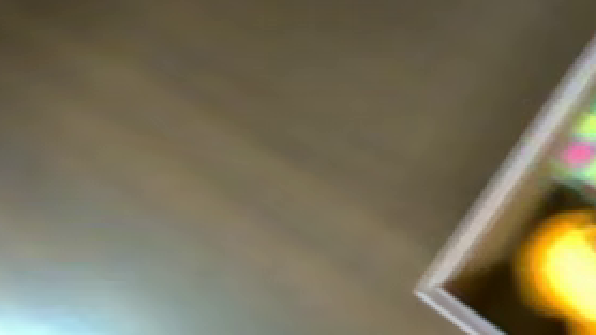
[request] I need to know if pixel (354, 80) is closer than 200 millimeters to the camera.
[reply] No
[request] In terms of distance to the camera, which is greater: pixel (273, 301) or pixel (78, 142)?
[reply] Pixel (78, 142)
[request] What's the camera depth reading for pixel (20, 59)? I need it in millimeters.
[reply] 701 millimeters
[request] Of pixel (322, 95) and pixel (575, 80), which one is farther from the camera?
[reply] Pixel (322, 95)
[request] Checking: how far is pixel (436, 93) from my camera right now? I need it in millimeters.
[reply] 507 millimeters
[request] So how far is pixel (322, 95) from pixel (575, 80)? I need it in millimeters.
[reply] 225 millimeters
